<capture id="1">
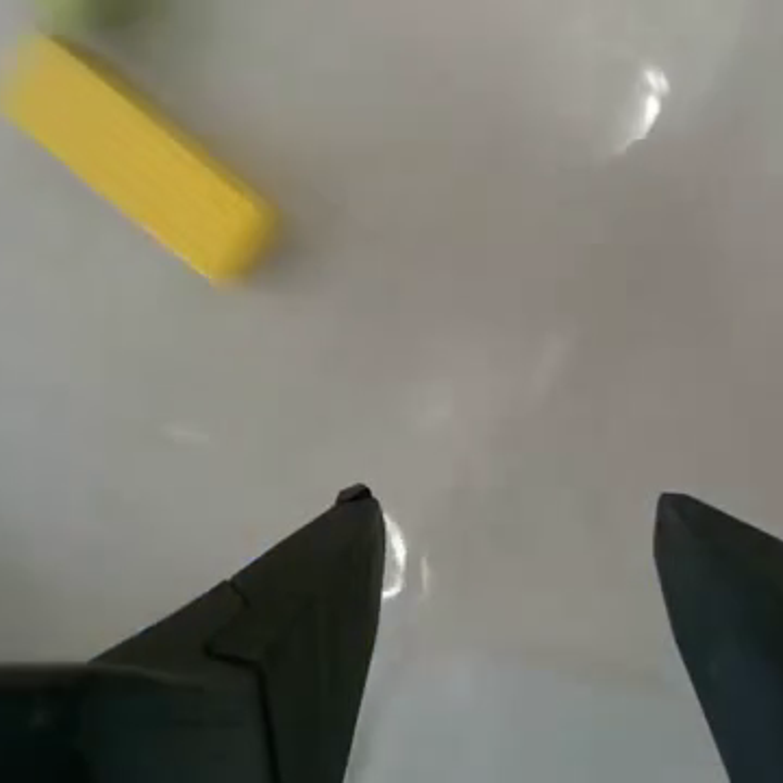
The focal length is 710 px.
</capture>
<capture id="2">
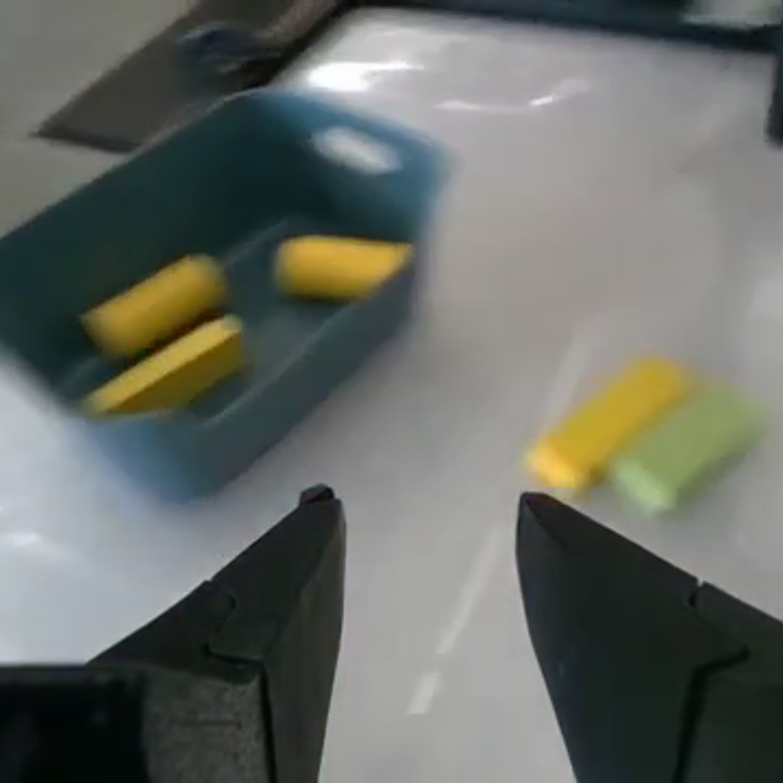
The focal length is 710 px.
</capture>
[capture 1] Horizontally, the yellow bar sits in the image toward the left.
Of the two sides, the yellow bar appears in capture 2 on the right.
